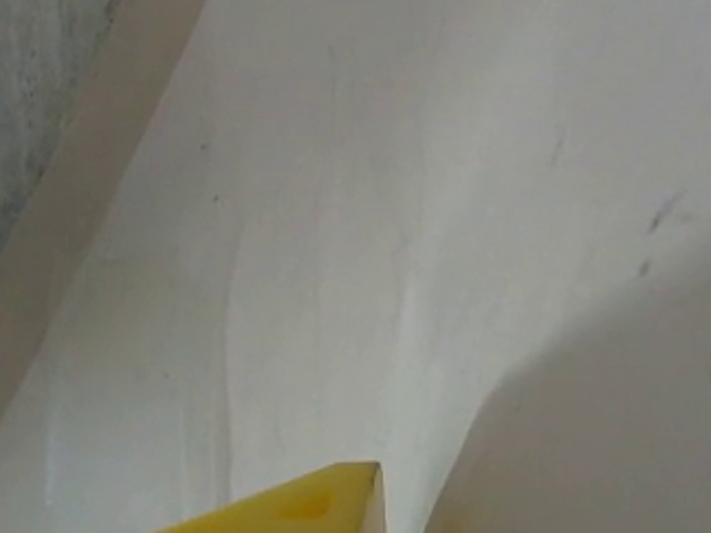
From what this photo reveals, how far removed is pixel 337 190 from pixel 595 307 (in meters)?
0.065

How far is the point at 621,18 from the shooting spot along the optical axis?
0.384 ft

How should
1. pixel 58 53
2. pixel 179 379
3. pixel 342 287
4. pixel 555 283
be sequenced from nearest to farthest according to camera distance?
pixel 555 283
pixel 342 287
pixel 179 379
pixel 58 53

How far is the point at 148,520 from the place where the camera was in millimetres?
191

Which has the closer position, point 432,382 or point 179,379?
point 432,382

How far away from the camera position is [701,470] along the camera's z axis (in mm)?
95

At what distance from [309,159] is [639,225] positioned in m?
0.079

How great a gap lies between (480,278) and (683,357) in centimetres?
3.6

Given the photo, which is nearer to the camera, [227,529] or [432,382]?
[227,529]

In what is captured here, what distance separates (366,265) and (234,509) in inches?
2.89

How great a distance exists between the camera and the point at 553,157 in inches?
4.77

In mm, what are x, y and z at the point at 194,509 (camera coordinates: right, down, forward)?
(-31, 48, 179)

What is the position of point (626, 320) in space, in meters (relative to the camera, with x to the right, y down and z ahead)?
(0.034, 0.007, 0.106)

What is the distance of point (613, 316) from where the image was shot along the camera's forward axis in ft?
0.353

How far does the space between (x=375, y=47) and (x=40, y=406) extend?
0.144 meters

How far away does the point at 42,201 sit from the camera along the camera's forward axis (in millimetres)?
270

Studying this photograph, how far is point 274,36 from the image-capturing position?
187 mm

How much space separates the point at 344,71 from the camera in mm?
166

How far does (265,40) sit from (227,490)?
0.310 ft

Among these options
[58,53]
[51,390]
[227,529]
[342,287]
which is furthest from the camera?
[58,53]

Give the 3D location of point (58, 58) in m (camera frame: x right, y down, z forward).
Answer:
(-0.098, -0.069, 0.287)

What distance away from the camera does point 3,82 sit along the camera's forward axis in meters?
0.324

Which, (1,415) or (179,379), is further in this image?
(1,415)
